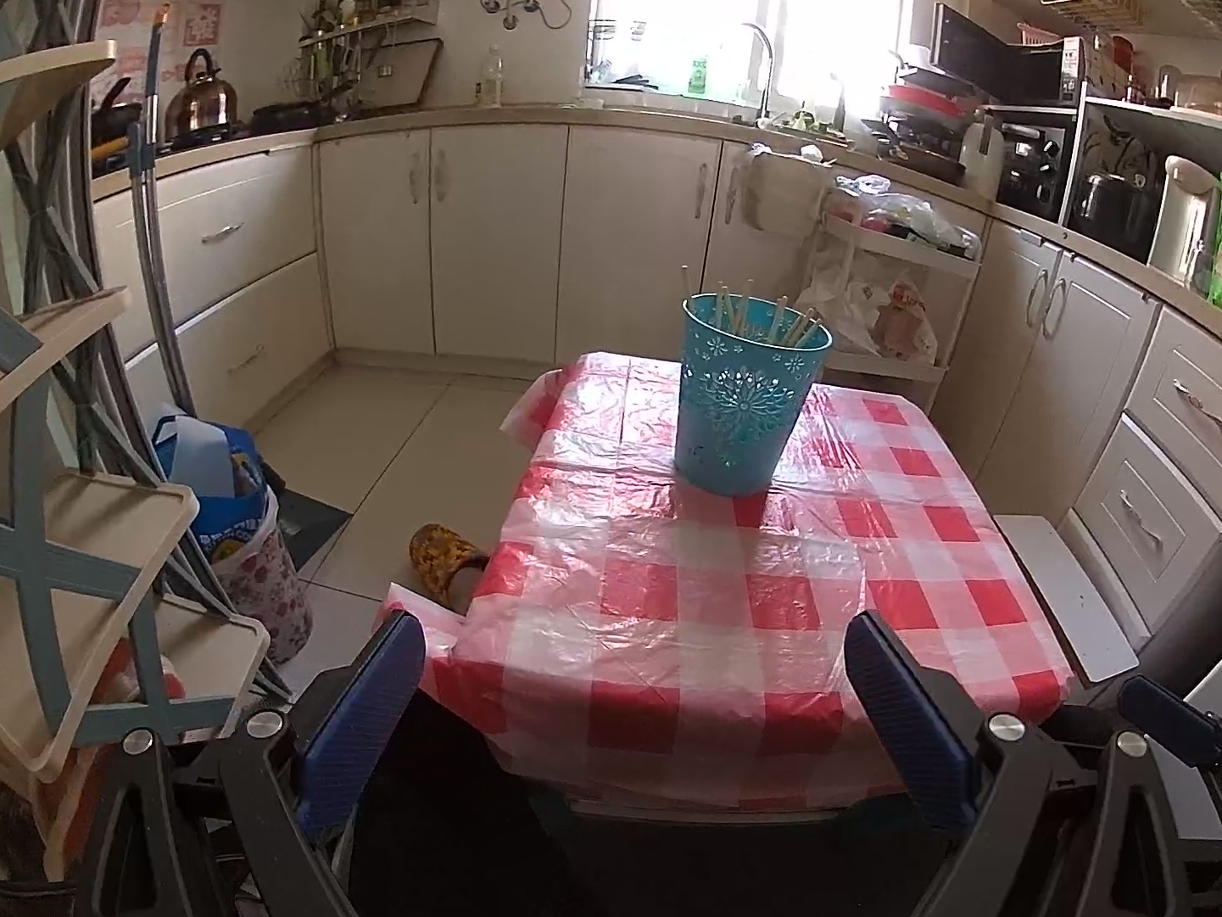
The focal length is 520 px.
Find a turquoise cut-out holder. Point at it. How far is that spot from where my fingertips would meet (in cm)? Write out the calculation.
Where the fingertips would meet: pixel (630, 604), depth ≈ 13.1 cm
Turquoise cut-out holder: pixel (750, 401), depth ≈ 42.4 cm
Ahead = object depth - fingertip depth = 42.4 - 13.1 = 29.3 cm
Right of the fingertips ≈ 9.9 cm
Down from the fingertips ≈ -9.0 cm
Straight-line distance = √(ahead² + right² + down²) = √(29.3² + 9.9² + (-9.0)²) = 32.2 cm
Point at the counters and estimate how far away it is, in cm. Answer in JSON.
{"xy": [237, 147], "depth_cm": 77.2}
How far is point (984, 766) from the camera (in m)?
0.059
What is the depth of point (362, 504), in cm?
102.9
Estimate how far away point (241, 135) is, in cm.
97.6
